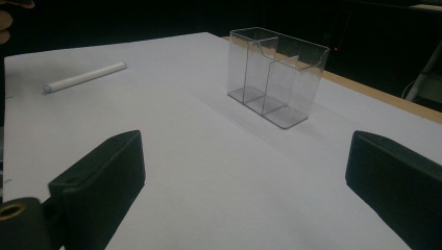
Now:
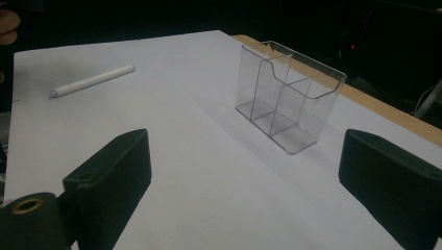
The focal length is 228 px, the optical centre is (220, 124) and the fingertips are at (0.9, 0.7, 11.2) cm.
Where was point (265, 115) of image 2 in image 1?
[256, 98]
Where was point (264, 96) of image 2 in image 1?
[254, 80]
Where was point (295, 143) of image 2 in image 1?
[287, 119]
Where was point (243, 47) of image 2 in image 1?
[231, 34]
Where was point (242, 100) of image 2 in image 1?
[233, 87]
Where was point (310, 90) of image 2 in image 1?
[297, 63]
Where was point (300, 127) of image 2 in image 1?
[291, 106]
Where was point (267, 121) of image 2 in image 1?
[258, 103]
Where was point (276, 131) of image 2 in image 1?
[268, 111]
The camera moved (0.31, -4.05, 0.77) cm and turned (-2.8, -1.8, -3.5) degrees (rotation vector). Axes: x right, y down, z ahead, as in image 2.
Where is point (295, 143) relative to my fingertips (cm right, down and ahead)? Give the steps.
In image 1: (287, 119)
Lens distortion: small
With the camera's turn undone = (287, 119) rotated by (2.8, 1.8, 3.5) degrees = (296, 112)
Disparity in y = 112 - 143 = -31 px
Pixels from centre = 112 - 124 = -12 px
Depth = (focal length · move down - pixels from centre · move ahead) / disparity = (228 · (-4.05) - (-12) · 0.77) / (-31) = (-923.4 - (-9.24)) / (-31) = -914.16 / (-31) = 29.5 cm
Right of the camera = (x - centre x) · depth / focal length = (295 - 220) · 29.5 / 228 = 9.7 cm
Down from the camera = (y - centre y) · depth / focal length = (143 - 124) · 29.5 / 228 = 2.5 cm
From the fingertips = (right, down, depth) - fingertips = (9.7, 2.5, 29.5) - (0.9, 0.7, 11.2) = (8.8, 1.8, 18.3) cm
Is that point where the fingertips would close? no
